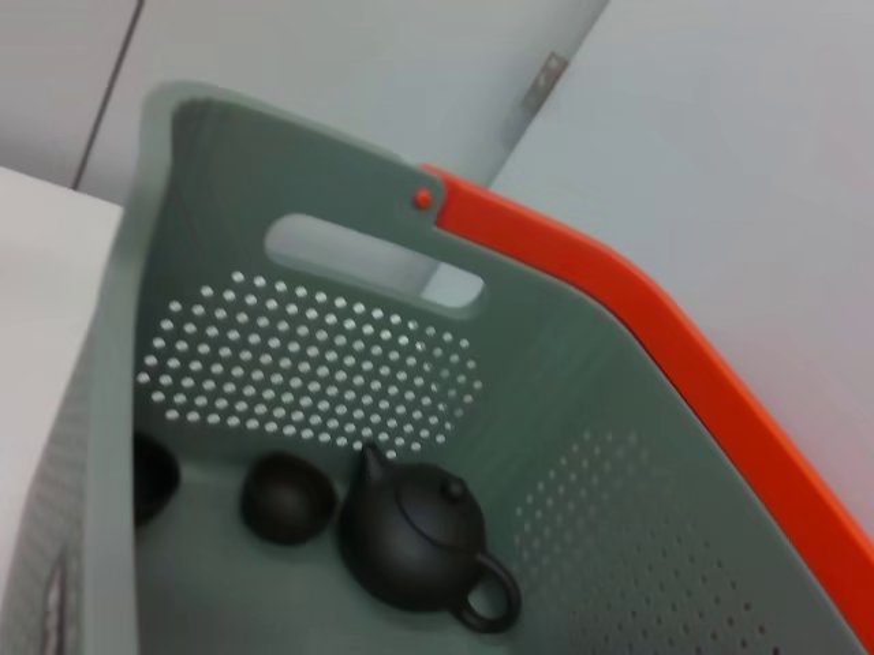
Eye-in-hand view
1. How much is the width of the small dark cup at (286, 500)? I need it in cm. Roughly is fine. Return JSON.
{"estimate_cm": 5}
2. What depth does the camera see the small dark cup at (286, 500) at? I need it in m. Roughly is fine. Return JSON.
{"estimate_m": 0.42}
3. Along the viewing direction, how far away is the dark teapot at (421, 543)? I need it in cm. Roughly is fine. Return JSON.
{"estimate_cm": 41}
